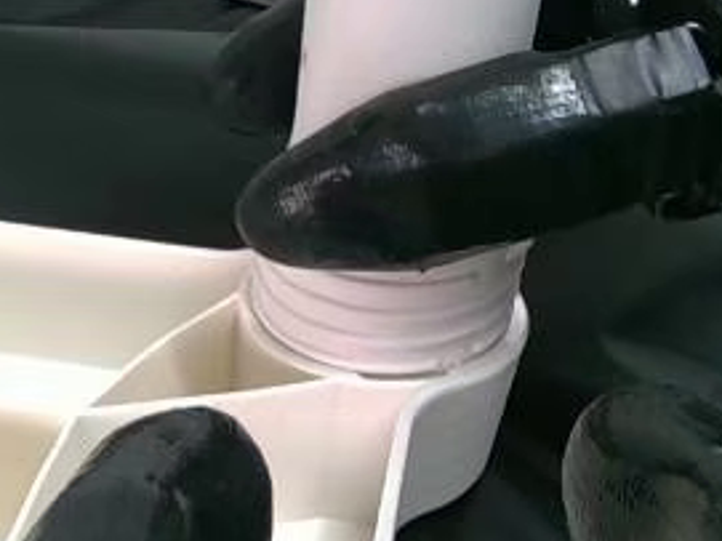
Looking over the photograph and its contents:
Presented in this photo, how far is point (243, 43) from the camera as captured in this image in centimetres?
23.5

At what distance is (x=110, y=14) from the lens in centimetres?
45.2

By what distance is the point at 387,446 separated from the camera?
0.604 ft

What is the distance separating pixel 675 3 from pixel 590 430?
9.0 cm

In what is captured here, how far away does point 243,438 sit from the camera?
0.310ft

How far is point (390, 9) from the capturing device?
0.17 meters

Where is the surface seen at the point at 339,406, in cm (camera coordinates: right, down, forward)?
(-0.4, 2.3, 18.0)

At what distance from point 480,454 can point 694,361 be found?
0.296ft

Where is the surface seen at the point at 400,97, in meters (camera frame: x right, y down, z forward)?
(0.006, -0.025, 0.159)

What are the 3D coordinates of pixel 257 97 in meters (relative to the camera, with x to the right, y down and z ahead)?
(-0.022, -0.037, 0.235)

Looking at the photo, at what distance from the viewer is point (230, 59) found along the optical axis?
0.781ft

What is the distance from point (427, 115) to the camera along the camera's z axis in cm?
15.5

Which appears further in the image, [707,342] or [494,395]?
[707,342]

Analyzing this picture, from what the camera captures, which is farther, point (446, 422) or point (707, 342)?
point (707, 342)

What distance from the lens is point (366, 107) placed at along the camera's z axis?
0.16 metres

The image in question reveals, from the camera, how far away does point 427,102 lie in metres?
0.16

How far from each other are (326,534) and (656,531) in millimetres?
113

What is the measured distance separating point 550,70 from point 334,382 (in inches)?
2.38

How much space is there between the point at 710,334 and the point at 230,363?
14.5 centimetres
